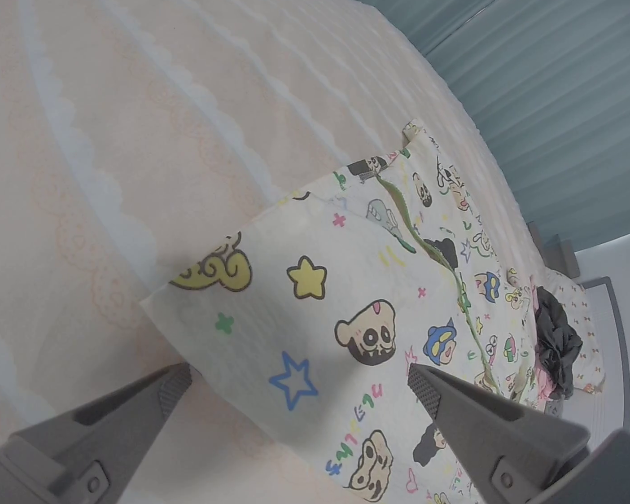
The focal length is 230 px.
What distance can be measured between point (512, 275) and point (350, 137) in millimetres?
514

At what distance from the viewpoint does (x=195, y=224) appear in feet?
0.322

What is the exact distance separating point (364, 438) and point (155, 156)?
191mm

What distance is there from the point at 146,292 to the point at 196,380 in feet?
0.134

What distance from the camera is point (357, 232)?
0.470ft

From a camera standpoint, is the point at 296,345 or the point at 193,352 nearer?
the point at 193,352

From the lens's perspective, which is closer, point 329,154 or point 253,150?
point 253,150

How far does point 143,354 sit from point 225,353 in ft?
0.109

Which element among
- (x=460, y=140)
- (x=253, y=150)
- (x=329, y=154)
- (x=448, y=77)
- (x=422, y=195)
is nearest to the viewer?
(x=253, y=150)

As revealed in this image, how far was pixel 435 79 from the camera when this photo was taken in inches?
26.79

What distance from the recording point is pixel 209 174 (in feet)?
0.359

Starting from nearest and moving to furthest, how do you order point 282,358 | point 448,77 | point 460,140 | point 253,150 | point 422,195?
point 282,358, point 253,150, point 422,195, point 460,140, point 448,77

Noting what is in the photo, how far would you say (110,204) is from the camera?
0.078 m

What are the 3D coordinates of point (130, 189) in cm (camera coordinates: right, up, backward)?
(-8.3, 2.8, -8.4)

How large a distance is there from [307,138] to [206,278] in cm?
12.6

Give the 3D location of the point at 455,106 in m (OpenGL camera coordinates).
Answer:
(0.531, 0.538, -0.707)

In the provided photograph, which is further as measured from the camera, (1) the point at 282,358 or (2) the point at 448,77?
(2) the point at 448,77

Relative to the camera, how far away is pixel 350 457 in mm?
105

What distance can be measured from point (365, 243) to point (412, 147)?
202 millimetres

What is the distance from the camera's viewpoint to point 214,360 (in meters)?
0.086

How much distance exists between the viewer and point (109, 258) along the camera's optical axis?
0.239ft

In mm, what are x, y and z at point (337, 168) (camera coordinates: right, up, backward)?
(17, 63, -169)

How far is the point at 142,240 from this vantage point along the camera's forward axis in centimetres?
8.3
